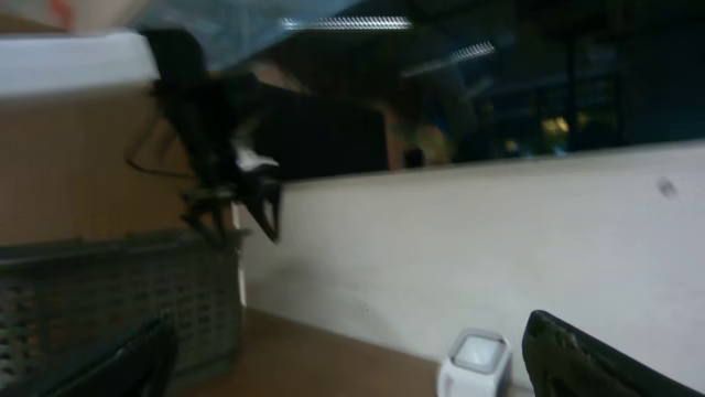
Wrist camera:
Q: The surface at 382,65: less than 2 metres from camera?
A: no
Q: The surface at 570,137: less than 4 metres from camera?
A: yes
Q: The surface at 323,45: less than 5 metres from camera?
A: yes
